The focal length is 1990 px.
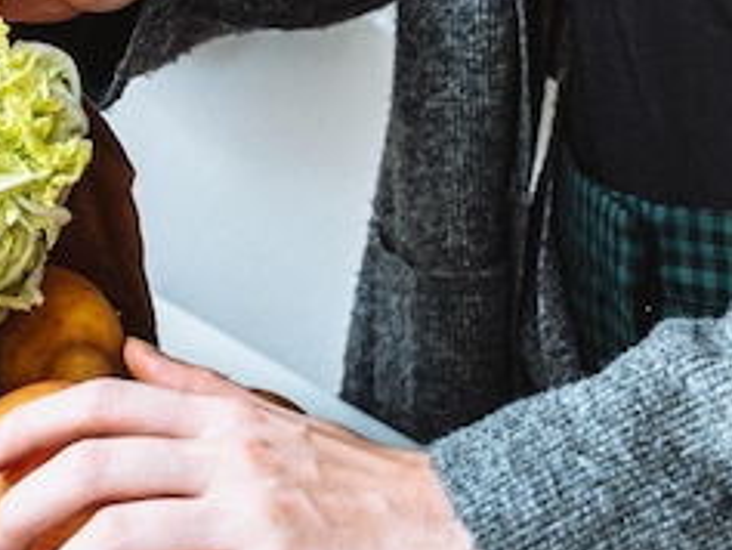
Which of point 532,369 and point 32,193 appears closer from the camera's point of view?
point 32,193

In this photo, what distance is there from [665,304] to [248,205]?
655 millimetres

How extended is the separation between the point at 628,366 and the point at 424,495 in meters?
0.10

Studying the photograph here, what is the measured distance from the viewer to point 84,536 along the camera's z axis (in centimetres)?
77

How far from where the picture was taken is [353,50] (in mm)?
1633

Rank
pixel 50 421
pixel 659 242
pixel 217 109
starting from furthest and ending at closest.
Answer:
pixel 217 109, pixel 659 242, pixel 50 421

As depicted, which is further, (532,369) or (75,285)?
(532,369)

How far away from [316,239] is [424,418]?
1.50 ft

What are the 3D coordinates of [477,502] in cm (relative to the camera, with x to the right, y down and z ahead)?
(4, 9, 79)

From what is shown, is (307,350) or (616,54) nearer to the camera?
(616,54)

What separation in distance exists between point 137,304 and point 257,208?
0.74m

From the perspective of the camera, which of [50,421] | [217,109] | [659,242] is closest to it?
[50,421]

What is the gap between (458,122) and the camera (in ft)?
4.02

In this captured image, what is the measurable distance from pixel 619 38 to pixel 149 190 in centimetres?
65

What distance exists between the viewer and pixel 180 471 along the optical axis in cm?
79

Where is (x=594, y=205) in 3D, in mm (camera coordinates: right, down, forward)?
(134, -41, 1181)

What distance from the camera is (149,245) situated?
68.5 inches

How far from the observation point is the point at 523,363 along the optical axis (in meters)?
1.28

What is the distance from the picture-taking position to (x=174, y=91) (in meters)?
1.69

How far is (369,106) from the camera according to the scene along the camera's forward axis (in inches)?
65.1

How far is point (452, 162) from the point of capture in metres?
1.23

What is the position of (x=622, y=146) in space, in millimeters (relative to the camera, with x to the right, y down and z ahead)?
(148, -75, 1165)

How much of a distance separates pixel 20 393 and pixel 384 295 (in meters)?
0.49
